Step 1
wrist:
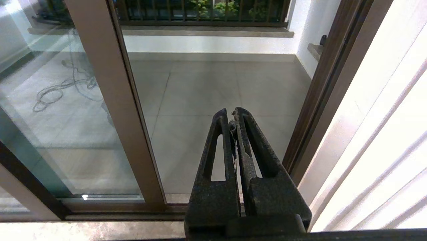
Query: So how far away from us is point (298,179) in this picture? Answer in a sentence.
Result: It's 32.9 inches away.
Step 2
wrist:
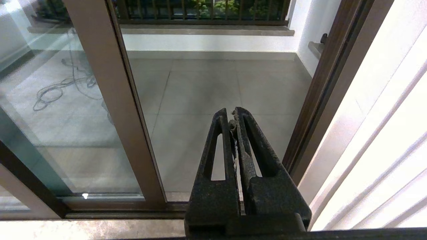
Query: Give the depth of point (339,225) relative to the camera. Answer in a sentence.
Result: Point (339,225) sits about 27.4 inches away.
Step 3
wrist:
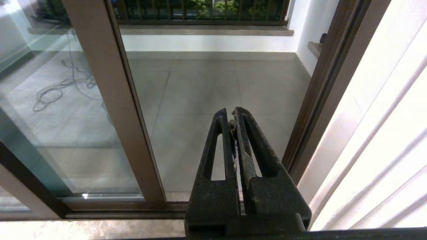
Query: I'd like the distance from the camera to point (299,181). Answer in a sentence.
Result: I'd say 33.6 inches.
